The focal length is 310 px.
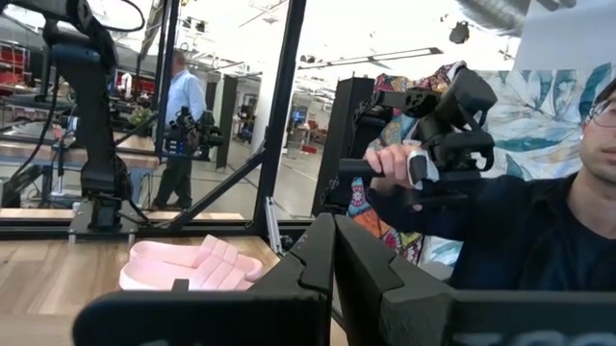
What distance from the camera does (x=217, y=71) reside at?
169.08 inches

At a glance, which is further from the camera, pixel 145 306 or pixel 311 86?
pixel 311 86

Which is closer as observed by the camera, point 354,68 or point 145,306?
point 145,306

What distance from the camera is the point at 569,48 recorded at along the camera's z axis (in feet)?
8.363

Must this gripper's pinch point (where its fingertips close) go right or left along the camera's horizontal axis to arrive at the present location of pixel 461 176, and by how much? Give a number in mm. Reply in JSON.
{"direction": "right", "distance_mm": 201}

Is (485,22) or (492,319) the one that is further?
(485,22)

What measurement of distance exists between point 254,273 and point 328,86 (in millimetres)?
4159

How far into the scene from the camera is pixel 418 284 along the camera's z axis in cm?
6.0

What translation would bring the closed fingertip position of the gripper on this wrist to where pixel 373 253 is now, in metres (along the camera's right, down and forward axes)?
(0.005, -0.001, -0.036)

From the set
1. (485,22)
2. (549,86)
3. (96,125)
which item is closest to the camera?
(96,125)

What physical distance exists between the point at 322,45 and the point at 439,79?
8.213 feet

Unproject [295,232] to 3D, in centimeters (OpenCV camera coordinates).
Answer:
(-4.0, 16.1, 89.1)

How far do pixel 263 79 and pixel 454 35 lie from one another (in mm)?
2514

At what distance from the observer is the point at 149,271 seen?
1.737ft

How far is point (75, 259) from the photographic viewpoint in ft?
1.828

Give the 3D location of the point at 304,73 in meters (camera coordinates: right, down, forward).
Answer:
(-0.077, -1.459, 4.440)

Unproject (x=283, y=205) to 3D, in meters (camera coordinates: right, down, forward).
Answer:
(-0.301, 0.333, 3.537)

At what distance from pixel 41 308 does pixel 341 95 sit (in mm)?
3053

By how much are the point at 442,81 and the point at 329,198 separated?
1.750 m

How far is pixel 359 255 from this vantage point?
7.3cm

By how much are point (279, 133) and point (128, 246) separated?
42.8cm

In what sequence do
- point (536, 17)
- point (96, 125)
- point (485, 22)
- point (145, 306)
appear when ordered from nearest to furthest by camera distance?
point (145, 306), point (96, 125), point (536, 17), point (485, 22)

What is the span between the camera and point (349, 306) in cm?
8.0

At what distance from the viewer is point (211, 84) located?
4.255 m

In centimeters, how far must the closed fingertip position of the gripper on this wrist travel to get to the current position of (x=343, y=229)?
2.0

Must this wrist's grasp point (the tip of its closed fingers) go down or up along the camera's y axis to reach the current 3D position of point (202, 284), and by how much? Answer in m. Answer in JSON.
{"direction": "down", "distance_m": 0.159}

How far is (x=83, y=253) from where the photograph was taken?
583mm
